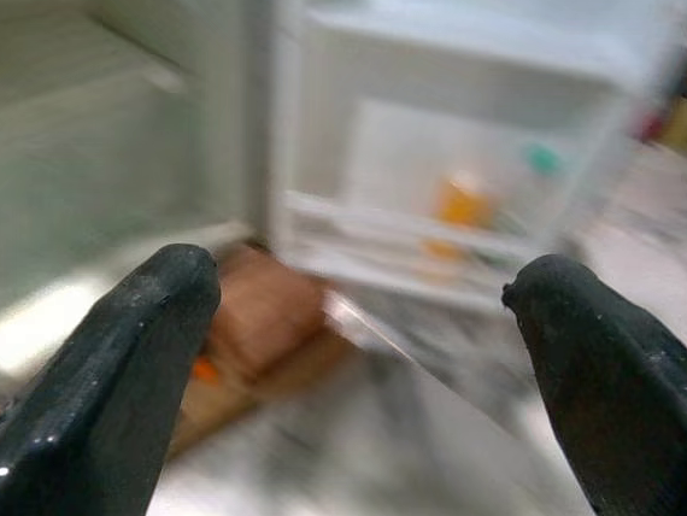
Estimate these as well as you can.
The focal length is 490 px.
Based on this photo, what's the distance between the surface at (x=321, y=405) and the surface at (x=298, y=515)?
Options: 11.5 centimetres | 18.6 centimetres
18.6 centimetres
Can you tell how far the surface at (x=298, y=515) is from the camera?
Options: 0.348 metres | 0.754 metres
0.754 metres
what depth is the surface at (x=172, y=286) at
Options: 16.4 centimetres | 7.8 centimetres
7.8 centimetres
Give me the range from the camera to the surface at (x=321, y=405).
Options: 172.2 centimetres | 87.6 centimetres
87.6 centimetres
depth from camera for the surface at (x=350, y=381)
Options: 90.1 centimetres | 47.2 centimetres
90.1 centimetres
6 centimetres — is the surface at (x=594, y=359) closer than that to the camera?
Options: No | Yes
No
